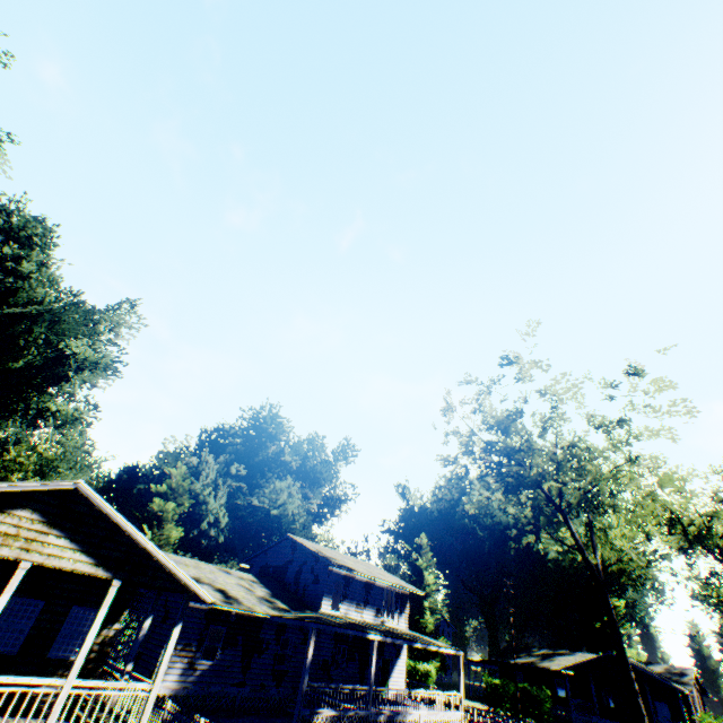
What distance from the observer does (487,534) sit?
65688mm

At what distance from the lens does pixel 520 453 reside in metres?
25.9

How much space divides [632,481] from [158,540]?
120 feet

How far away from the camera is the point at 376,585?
29.5 m

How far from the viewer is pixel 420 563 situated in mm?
55594

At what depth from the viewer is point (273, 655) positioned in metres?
21.6

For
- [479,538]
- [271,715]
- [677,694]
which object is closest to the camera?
[271,715]

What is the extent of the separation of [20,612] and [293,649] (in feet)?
49.8

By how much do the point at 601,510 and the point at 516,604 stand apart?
5068cm

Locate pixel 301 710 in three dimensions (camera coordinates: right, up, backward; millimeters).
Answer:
(-2819, -16253, -16859)

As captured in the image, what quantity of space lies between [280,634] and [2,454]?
68.6 m

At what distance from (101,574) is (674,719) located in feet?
185

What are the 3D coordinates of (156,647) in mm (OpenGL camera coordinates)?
(-10342, -14445, -18234)

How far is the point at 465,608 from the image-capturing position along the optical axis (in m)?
78.7

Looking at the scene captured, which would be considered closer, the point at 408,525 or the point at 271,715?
the point at 271,715

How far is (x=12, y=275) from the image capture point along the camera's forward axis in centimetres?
3391

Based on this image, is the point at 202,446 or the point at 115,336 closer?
the point at 115,336

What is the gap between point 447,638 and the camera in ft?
229

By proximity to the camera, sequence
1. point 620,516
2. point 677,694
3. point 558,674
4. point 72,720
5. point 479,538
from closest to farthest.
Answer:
point 72,720
point 620,516
point 677,694
point 558,674
point 479,538

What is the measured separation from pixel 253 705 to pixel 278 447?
29.4 meters

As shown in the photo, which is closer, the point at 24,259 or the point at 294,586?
the point at 294,586

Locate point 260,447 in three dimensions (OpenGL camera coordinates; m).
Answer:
(-13.47, -11.51, -48.16)

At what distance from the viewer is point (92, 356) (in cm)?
3616
